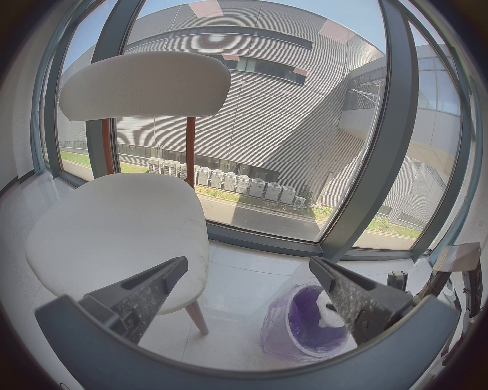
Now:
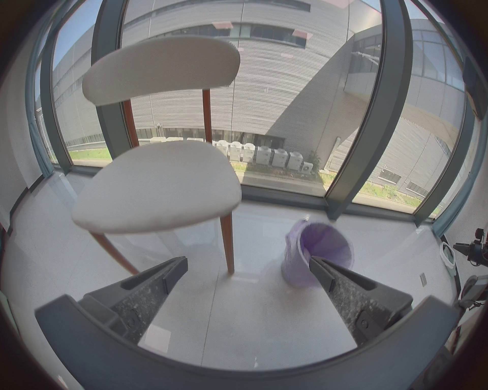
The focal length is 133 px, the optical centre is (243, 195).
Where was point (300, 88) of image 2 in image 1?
[296, 124]
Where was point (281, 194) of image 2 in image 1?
[271, 240]
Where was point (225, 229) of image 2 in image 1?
[188, 308]
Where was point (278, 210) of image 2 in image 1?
[266, 258]
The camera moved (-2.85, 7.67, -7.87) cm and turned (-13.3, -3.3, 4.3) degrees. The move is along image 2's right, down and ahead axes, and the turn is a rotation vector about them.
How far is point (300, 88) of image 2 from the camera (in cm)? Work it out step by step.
Match in image 1: (296, 124)
Lens distortion: too large to triangulate
Depth ≈ 47.2 cm
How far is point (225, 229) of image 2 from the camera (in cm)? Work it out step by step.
Match in image 1: (188, 308)
Lens distortion: too large to triangulate
Depth ≈ 29.8 cm
